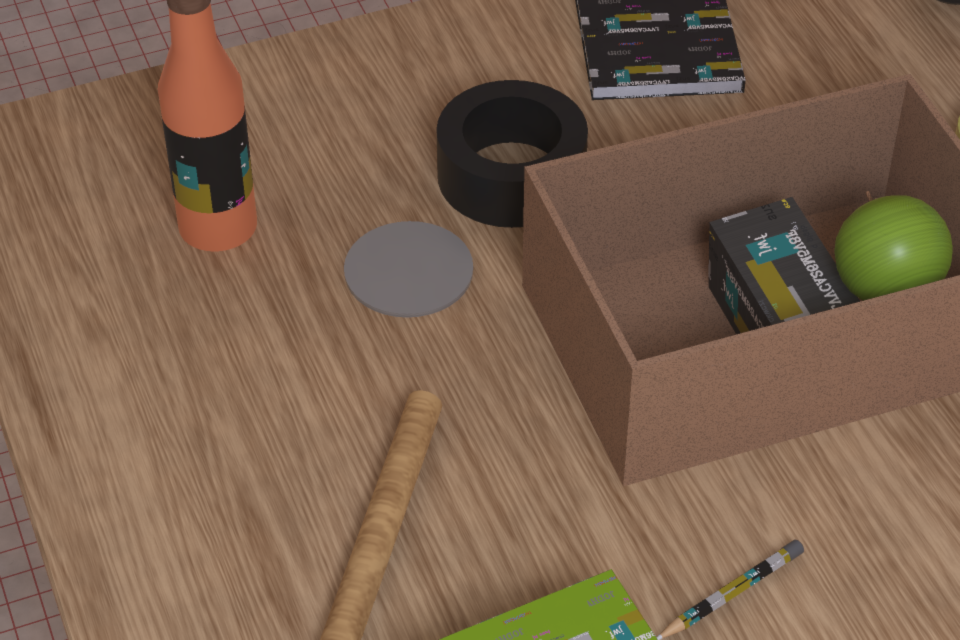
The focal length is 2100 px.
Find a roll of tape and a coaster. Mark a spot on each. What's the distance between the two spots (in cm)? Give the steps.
Roll of tape: pixel (499, 124), depth ≈ 164.6 cm
Coaster: pixel (408, 269), depth ≈ 156.1 cm
Offset across the image ≈ 13.4 cm
Depth offset = 164.6 − 156.1 = 8.5 cm
Total distance = √(offset across the image² + depth offset²) = √(13.4² + 8.5²) = 15.9 cm
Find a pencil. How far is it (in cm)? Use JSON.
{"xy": [733, 588], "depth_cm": 135.7}
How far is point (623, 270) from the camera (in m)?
1.562
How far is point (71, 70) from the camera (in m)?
2.857
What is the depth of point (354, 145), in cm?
166.0
